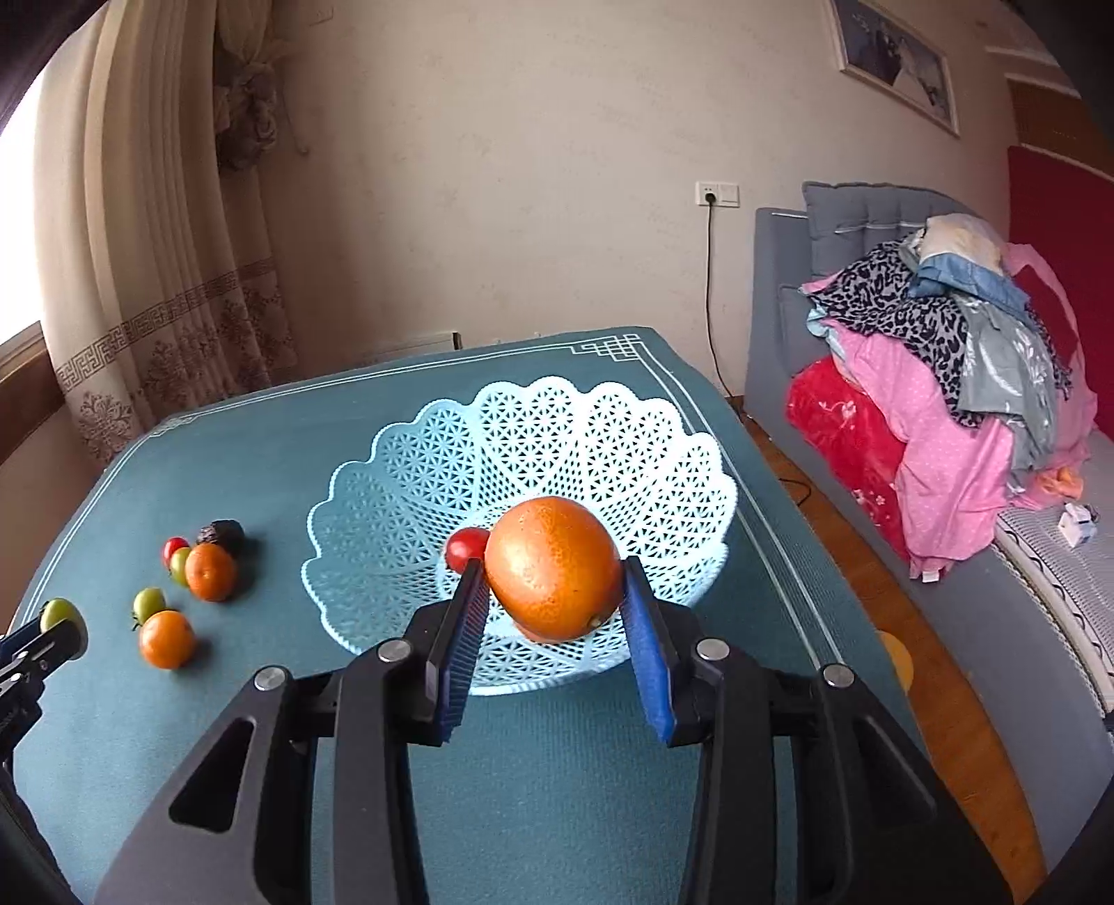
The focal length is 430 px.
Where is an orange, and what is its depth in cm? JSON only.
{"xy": [551, 560], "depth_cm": 10.4}
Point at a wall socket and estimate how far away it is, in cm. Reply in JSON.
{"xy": [725, 193], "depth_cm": 124.9}
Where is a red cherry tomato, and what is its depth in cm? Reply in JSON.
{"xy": [466, 545], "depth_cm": 21.8}
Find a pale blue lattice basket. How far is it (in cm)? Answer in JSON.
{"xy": [605, 447], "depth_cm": 27.8}
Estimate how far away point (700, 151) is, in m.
1.151
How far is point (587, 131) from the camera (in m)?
1.086
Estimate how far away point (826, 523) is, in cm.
117.8
